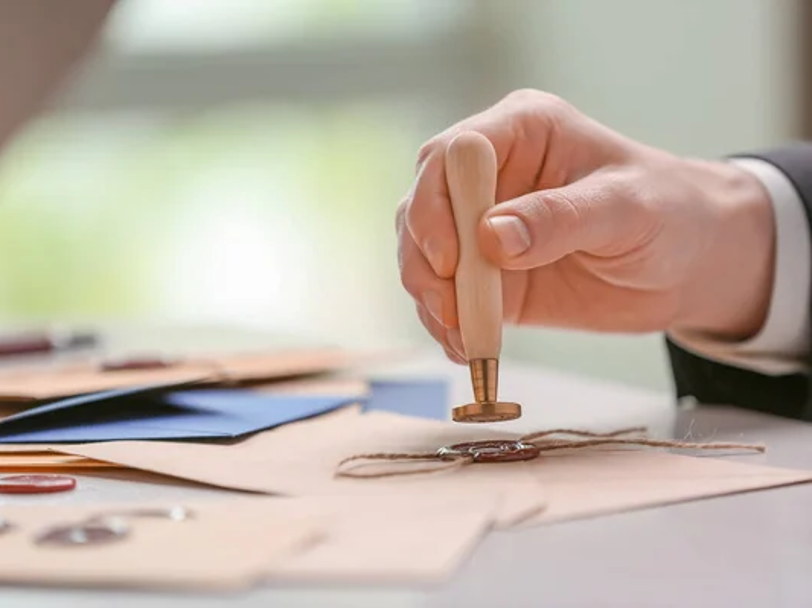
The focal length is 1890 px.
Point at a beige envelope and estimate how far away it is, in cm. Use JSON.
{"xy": [396, 538], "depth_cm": 50.6}
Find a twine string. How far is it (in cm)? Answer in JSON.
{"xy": [547, 445], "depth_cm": 63.0}
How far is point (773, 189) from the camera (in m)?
0.799
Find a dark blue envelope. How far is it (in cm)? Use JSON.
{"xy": [192, 413], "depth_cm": 70.5}
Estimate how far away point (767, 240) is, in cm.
79.5
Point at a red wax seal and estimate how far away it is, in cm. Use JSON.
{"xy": [491, 451], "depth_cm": 60.6}
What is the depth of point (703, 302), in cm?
79.0
